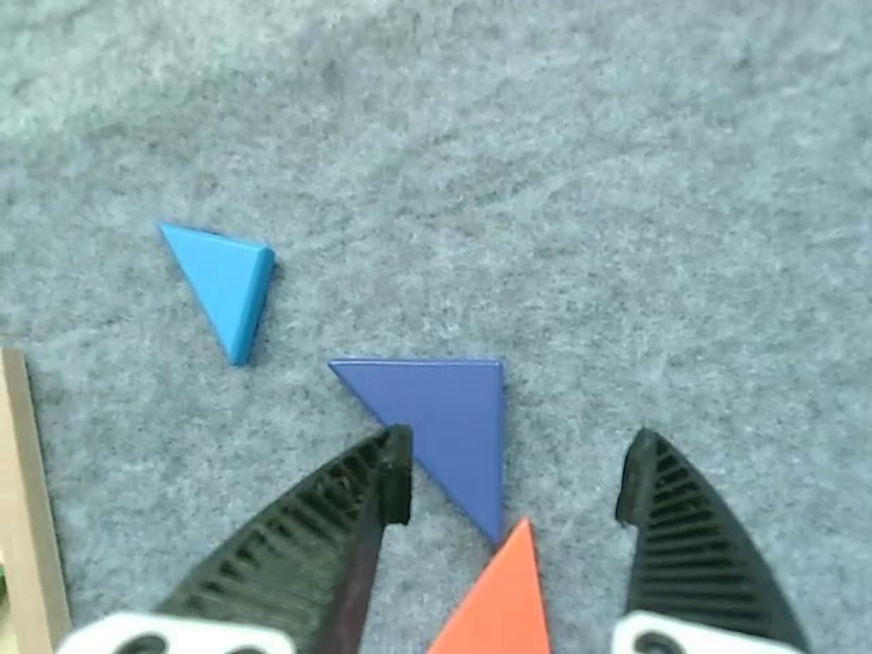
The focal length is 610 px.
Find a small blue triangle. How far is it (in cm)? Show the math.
Position in the image: (228, 271)
Edges: (197, 296), (274, 256)
Size in pixels = √((274 − 197)² + (296 − 256)²) = 87 px
True size ≈ 2.4 cm
Depth = focal length × true size / size in pixels = 610 × 2.4 / 87 = 16.8 cm
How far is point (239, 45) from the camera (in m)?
0.192
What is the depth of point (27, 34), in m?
0.202
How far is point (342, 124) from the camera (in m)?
0.184
